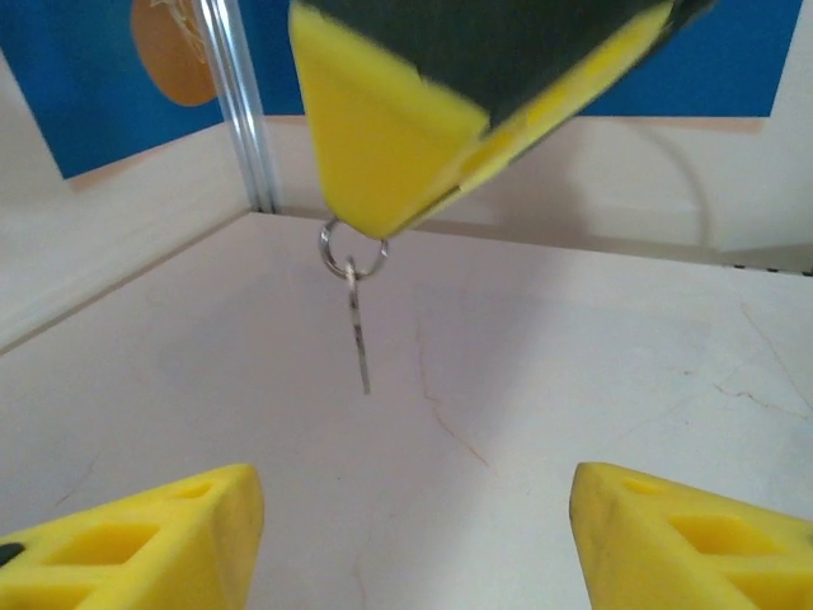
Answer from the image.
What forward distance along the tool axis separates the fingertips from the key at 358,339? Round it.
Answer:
32 centimeters.
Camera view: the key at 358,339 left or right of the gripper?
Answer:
Left.
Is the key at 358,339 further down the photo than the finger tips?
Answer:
No.
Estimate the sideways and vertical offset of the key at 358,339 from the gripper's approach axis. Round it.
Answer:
5 centimeters left and 15 centimeters down.
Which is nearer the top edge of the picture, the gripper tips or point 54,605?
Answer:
The gripper tips.
